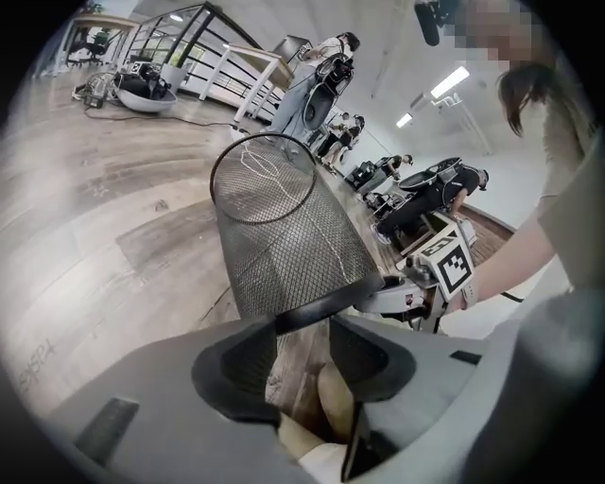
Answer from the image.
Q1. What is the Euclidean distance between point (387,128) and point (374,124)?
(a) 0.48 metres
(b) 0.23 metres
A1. a

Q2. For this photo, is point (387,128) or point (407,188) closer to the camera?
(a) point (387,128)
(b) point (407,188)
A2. b

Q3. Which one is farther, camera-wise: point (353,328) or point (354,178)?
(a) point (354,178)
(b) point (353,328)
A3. a

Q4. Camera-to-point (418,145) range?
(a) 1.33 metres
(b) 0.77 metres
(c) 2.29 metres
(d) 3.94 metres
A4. d

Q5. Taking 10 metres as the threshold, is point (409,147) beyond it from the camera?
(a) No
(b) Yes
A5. a

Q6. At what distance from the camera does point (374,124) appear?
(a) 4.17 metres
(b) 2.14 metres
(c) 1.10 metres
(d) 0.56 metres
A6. a

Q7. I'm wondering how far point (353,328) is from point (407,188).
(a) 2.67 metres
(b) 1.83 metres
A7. b

